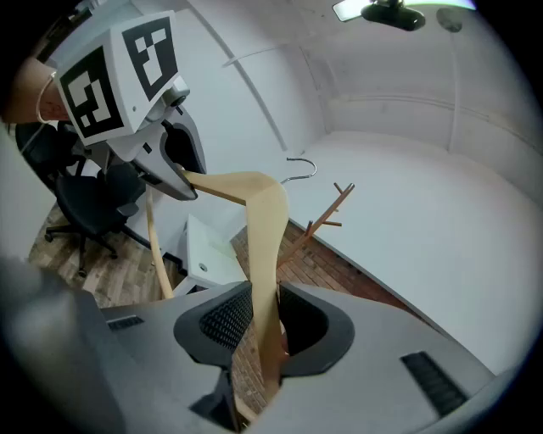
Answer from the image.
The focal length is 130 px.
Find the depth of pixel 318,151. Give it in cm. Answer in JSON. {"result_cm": 157.9}
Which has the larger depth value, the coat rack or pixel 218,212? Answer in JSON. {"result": "pixel 218,212"}
